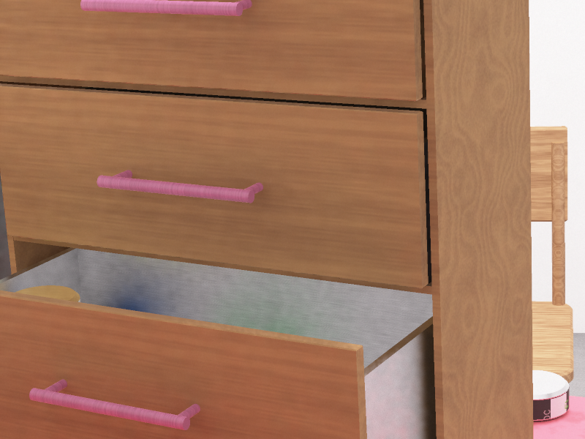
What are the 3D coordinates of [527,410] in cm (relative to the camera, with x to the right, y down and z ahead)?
(23.1, 18.7, 149.1)

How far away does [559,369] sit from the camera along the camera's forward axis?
2923 millimetres

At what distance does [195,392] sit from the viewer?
126.6 cm

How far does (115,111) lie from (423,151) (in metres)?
0.305

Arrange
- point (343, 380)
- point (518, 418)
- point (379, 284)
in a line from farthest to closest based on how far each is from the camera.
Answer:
point (518, 418) → point (379, 284) → point (343, 380)

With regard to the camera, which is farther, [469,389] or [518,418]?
[518,418]

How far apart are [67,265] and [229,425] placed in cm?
37.5

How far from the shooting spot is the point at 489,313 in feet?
4.525

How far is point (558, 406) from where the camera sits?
1790 millimetres

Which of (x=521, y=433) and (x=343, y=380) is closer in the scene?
(x=343, y=380)

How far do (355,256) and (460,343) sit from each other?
0.408 feet

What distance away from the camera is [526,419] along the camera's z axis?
1492 millimetres

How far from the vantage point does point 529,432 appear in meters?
1.502

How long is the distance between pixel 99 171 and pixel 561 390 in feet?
2.214

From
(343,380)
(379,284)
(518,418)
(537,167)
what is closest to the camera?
(343,380)

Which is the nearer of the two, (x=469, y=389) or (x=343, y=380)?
(x=343, y=380)

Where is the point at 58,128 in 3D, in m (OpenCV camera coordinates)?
(-0.219, -0.085, 1.421)

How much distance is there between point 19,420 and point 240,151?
32.1 cm

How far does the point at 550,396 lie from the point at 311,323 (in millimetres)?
452

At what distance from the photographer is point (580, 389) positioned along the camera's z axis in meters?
3.982

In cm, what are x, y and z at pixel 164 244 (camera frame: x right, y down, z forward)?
(-11.8, 2.3, 139.5)

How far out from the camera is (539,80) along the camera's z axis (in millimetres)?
4187

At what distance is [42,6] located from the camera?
139.1cm
